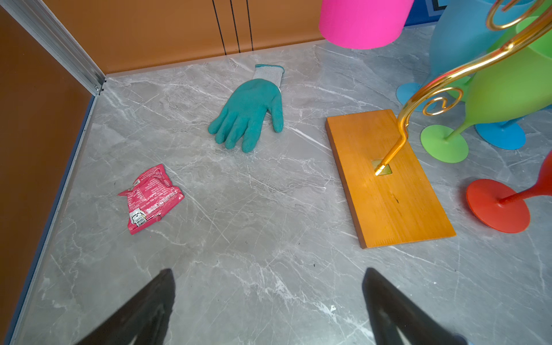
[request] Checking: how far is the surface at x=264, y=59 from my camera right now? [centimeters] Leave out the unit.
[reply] 46.8
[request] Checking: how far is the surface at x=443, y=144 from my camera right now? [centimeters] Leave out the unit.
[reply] 33.4
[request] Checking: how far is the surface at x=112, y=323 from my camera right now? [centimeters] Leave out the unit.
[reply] 6.1
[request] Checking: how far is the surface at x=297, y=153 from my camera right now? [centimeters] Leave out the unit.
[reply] 34.6
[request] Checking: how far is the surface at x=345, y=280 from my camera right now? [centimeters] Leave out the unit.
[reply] 25.7
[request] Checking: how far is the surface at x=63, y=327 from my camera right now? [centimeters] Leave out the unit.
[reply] 25.1
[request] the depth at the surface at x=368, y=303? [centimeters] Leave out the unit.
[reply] 9.3
